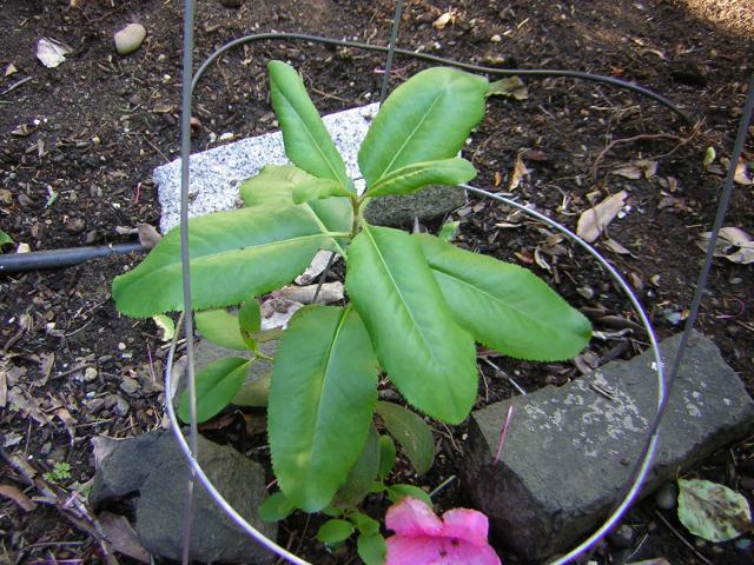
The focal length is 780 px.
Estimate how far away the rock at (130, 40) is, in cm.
90.8
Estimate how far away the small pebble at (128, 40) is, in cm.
90.8
